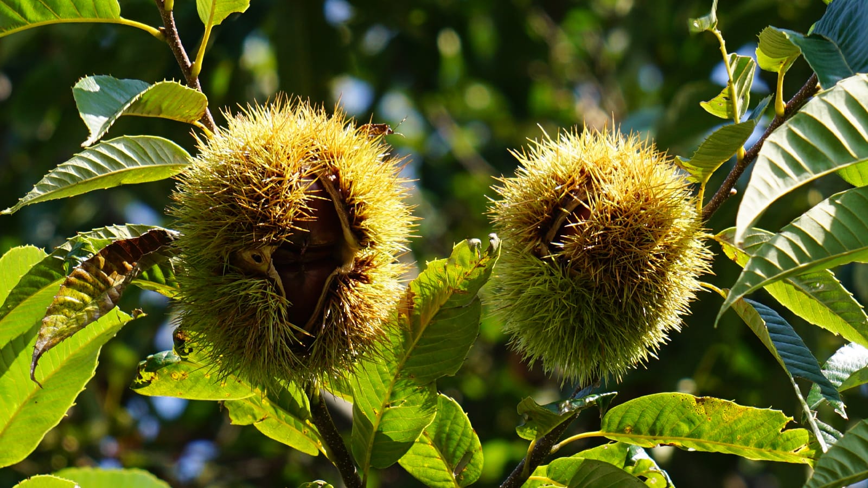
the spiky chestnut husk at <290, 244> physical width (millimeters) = 87
